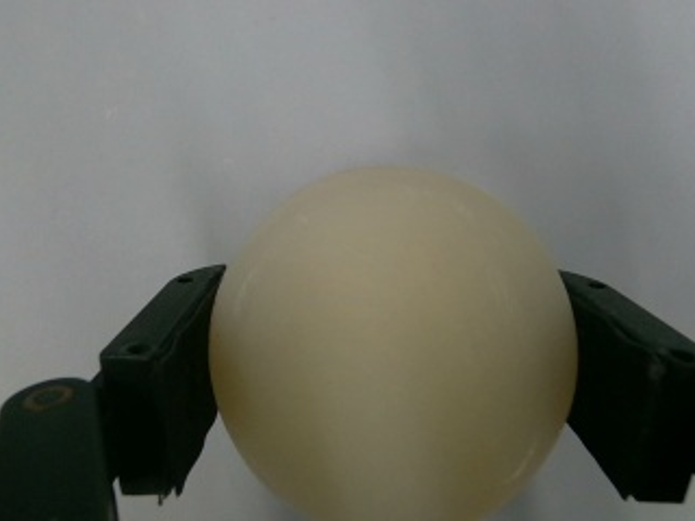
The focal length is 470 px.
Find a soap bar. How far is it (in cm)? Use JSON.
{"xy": [392, 341], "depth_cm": 6.9}
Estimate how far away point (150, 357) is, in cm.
6.4
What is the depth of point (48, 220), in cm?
11.4
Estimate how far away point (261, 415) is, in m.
0.074
